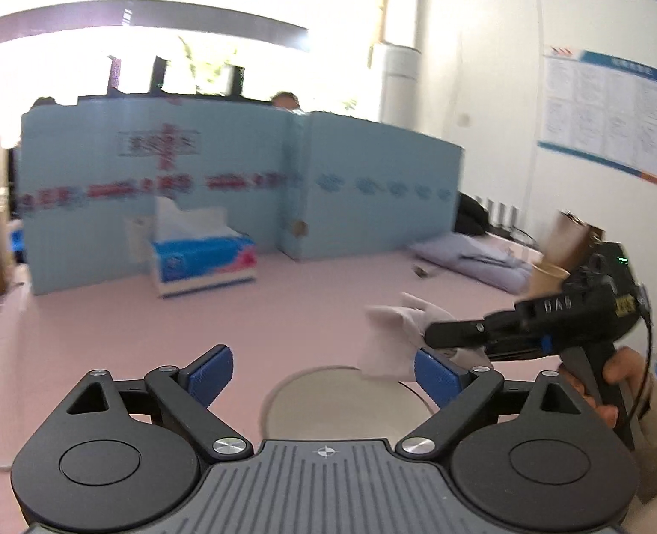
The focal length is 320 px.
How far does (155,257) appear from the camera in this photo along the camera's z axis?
37.9 cm

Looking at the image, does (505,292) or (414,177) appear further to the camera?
(414,177)

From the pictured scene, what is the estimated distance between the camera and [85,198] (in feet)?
1.171

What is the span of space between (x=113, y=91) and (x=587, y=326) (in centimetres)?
67.1

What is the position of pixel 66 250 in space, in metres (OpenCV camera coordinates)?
(-0.386, -0.029, 0.355)

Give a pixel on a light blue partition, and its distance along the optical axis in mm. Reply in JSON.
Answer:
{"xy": [240, 161], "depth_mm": 515}

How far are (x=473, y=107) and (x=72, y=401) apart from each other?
2496 millimetres

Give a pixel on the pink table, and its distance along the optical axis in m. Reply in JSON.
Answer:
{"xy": [197, 324], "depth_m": 0.351}

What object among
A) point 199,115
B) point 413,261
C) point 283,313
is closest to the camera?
point 283,313

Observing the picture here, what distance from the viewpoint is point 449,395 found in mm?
105

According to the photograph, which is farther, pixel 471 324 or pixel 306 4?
pixel 306 4

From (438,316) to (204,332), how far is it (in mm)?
252

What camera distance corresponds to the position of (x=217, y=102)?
17.73 inches

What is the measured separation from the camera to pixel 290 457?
5.5cm

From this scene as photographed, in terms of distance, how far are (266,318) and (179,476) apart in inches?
13.53

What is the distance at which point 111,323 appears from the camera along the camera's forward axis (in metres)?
0.318

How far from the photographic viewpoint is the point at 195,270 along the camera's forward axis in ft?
1.355

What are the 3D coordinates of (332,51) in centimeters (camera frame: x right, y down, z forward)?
(5.1, -233.8, 290.1)

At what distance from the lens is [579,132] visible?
1.417 m
